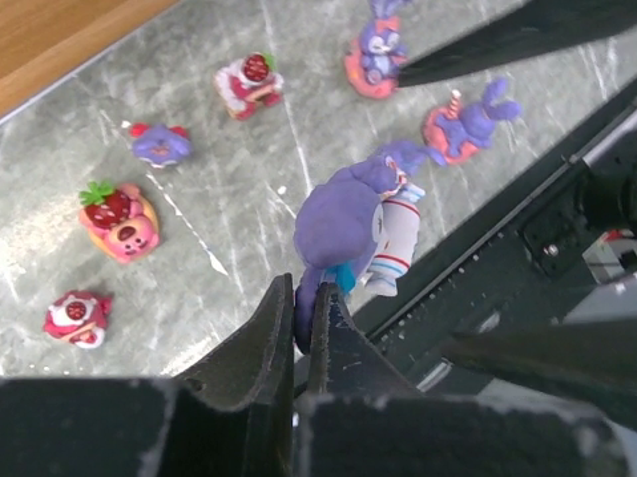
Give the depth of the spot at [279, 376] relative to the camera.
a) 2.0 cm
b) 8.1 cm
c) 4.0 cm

b

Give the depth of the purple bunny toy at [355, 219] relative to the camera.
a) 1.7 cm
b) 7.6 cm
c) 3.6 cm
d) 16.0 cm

d

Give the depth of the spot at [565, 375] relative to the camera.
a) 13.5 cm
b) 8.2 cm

a

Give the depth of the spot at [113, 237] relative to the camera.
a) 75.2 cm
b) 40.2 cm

b

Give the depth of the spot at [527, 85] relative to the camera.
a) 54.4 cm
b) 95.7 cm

a

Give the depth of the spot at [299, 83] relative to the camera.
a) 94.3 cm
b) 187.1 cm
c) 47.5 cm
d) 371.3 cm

c

